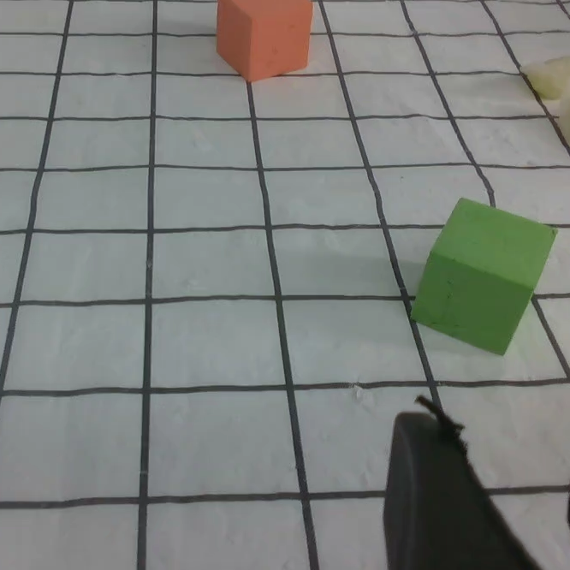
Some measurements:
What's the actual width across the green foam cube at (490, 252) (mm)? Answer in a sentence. The width across the green foam cube at (490, 252) works out to 33 mm.
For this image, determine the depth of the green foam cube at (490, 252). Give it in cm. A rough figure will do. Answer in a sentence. The z-distance from the camera to the green foam cube at (490, 252) is 25 cm.
